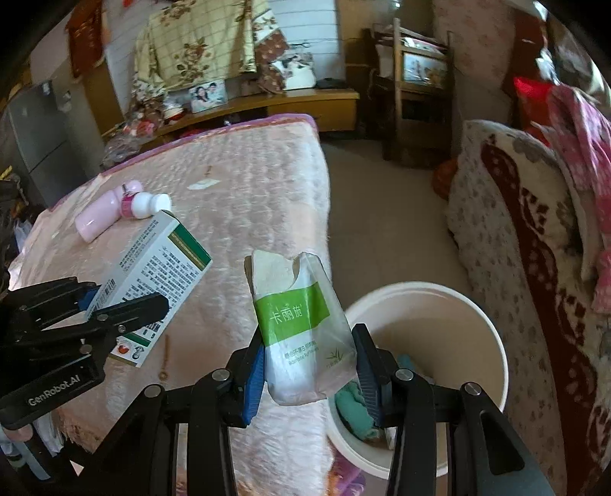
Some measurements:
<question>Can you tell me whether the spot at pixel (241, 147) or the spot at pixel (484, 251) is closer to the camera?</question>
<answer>the spot at pixel (241, 147)</answer>
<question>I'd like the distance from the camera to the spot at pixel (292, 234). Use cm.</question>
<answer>approximately 27.1 centimeters</answer>
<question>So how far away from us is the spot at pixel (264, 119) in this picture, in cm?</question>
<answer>approximately 61.9 centimeters</answer>
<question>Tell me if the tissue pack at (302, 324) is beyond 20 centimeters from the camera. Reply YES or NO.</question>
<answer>NO</answer>
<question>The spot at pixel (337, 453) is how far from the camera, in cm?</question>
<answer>approximately 21.2 centimeters</answer>
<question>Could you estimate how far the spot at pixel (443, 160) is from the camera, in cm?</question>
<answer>approximately 110.9 centimeters</answer>
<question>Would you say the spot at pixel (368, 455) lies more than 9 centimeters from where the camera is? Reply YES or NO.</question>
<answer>YES</answer>
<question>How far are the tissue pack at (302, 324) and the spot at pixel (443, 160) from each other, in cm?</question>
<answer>approximately 145.1 centimeters</answer>
